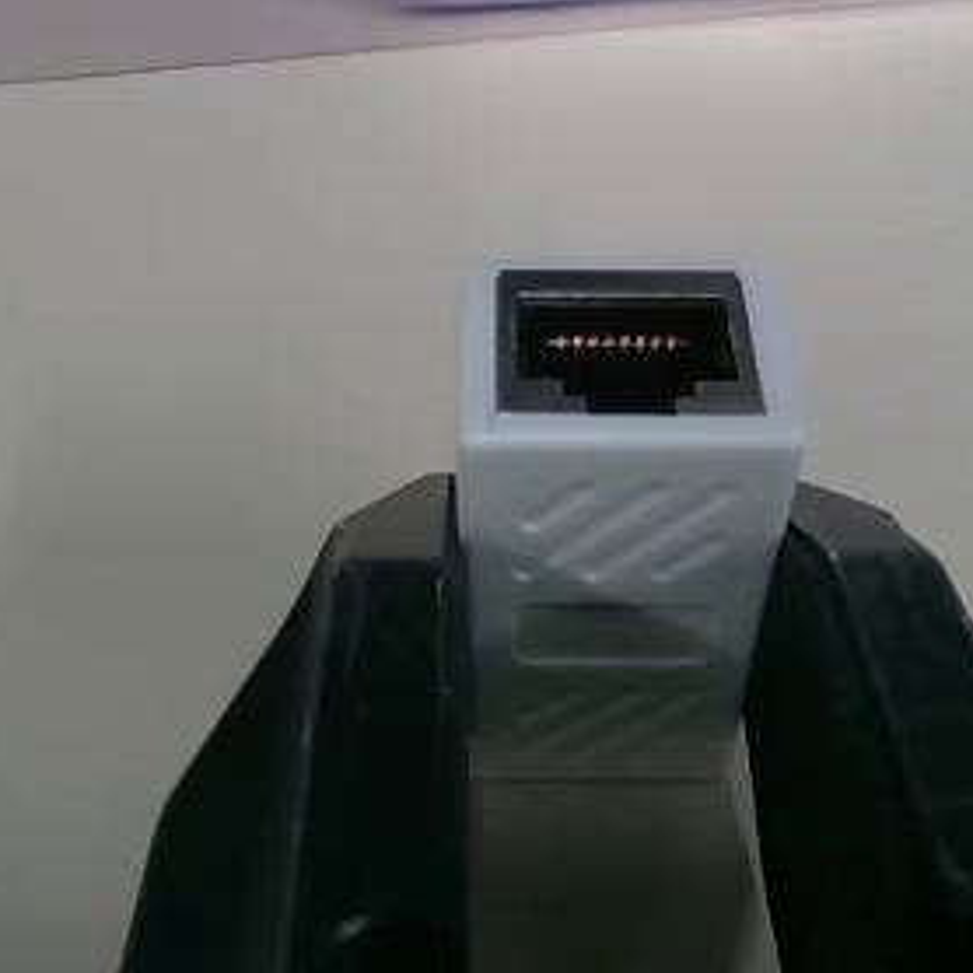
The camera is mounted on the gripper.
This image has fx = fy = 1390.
the white coupler at x=621, y=519, width
Roughly is fine.
0.02 m
how long the white coupler at x=621, y=519 in real life
A: 0.14 m
B: 0.02 m
C: 0.04 m
D: 0.07 m
C
